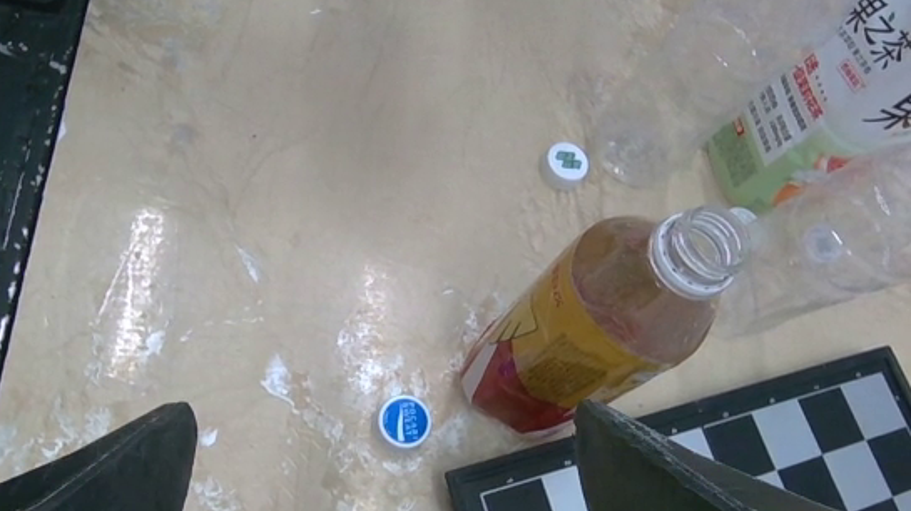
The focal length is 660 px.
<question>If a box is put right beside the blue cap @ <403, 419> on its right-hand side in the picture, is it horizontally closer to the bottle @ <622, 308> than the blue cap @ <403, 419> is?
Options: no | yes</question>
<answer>yes</answer>
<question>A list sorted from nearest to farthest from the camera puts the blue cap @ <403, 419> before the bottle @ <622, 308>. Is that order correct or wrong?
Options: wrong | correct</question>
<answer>wrong</answer>
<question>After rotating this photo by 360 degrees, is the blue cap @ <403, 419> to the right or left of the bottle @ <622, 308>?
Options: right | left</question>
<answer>left</answer>
